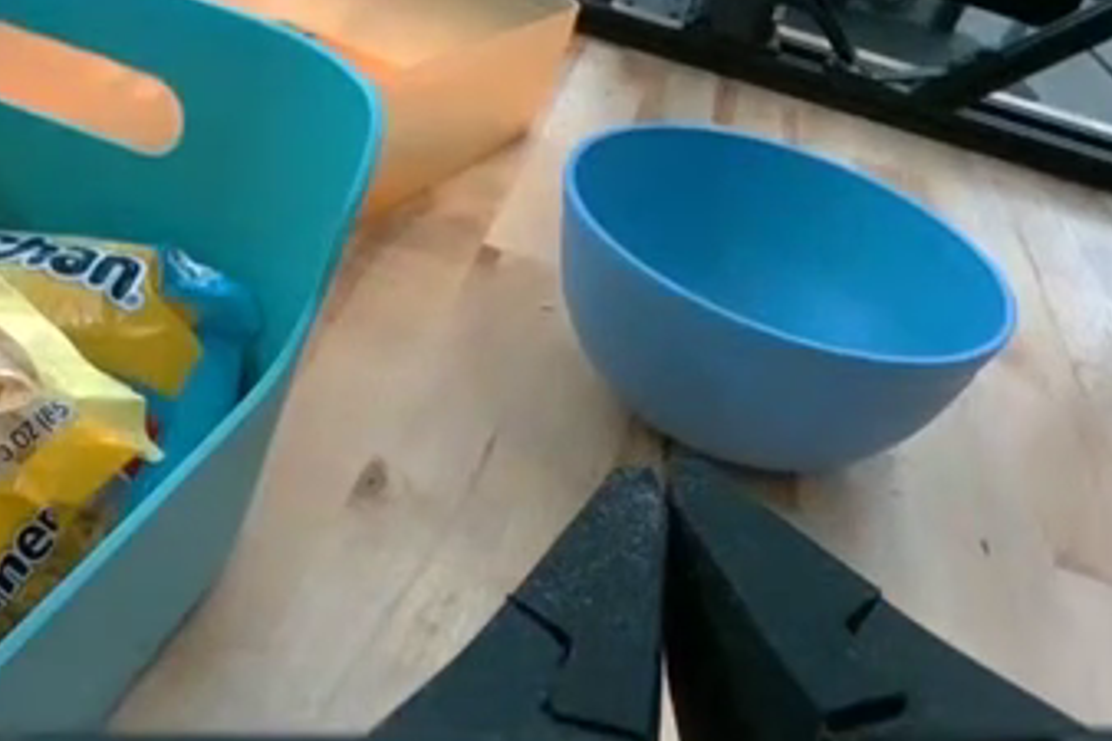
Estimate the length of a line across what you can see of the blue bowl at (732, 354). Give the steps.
Actual span ≈ 12.2 cm
Edges: (564, 235), (967, 379)
Apparent span = √((967 - 564)² + (379 - 235)²) = 428 px
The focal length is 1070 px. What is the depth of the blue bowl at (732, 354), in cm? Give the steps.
Distance from the camera = focal length · actual span / apparent span = 1070 · 12.2 / 428 = 30.5 cm
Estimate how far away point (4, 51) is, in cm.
26.7
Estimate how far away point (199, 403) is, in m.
0.25
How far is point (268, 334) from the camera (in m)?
0.26
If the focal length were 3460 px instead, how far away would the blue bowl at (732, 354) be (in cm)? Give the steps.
Distance from the camera = focal length · actual span / apparent span = 3460 · 12.2 / 428 = 98.6 cm
